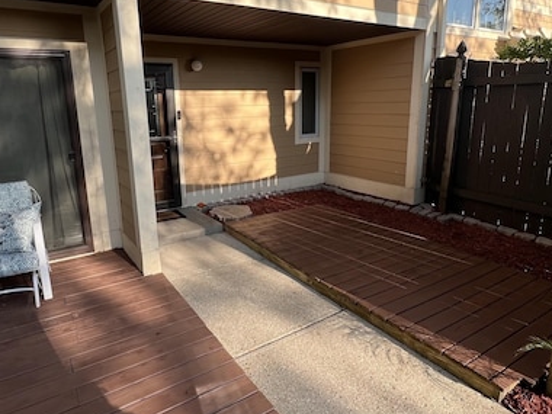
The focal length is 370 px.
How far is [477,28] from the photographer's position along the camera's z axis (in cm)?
565

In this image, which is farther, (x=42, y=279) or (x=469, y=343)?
(x=42, y=279)

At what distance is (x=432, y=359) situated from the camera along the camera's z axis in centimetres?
237

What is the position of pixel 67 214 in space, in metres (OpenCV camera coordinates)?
(-2.12, 0.07, 3.64)

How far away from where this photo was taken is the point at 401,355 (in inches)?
94.9

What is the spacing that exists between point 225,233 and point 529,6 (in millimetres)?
6807

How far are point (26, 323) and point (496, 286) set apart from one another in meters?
3.59

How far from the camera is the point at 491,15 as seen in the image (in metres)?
5.90

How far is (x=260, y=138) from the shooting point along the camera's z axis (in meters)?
6.01

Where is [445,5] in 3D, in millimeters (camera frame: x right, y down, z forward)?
(2210, -2679, 4902)

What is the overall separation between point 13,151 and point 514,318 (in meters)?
4.28

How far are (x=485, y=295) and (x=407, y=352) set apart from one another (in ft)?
3.16

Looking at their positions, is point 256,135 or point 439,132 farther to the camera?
point 256,135

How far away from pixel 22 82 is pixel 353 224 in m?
3.82

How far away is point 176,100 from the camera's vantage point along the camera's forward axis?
508cm

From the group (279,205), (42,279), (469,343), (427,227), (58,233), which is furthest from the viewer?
(279,205)

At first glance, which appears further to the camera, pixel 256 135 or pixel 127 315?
pixel 256 135

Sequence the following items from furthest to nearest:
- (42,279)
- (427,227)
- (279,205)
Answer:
(279,205) → (427,227) → (42,279)

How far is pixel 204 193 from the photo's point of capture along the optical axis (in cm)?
565

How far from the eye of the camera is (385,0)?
429 cm

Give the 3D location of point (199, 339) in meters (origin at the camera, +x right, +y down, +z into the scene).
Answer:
(-0.52, 0.88, 2.51)

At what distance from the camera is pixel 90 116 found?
3512 mm

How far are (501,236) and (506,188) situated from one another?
0.55 metres
